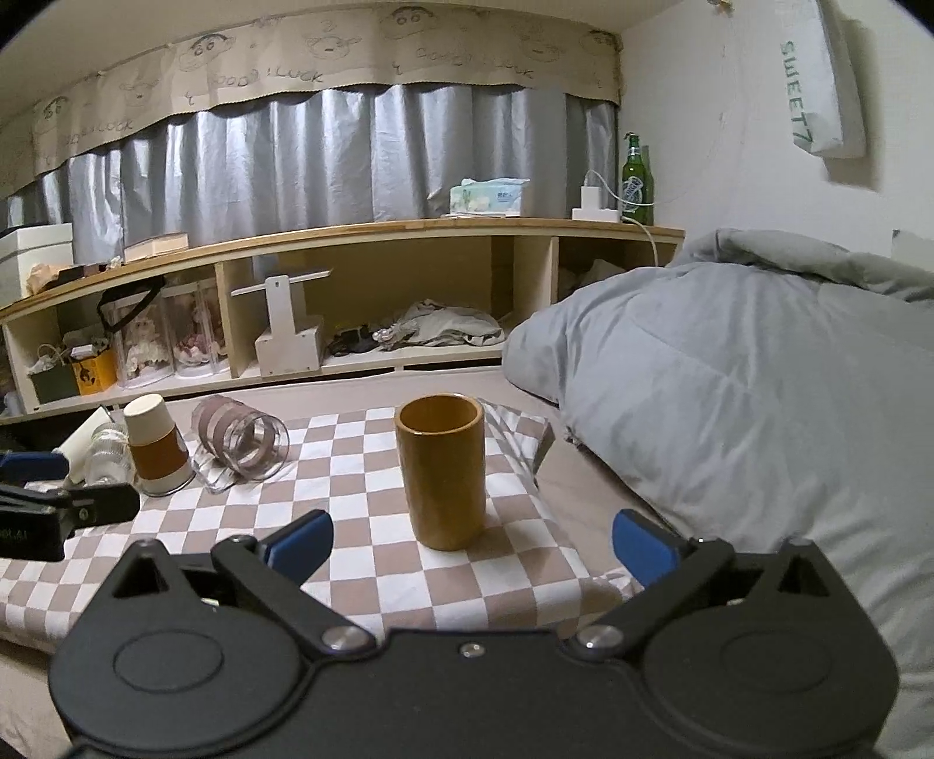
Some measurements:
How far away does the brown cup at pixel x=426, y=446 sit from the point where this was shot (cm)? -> That's 31.5 cm.
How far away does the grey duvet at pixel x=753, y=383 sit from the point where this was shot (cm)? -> That's 39.8 cm.
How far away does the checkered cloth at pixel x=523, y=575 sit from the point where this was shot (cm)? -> That's 33.4 cm.
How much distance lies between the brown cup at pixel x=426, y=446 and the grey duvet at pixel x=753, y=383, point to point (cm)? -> 34.9 cm
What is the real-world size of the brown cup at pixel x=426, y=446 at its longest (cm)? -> 13.3 cm or so.
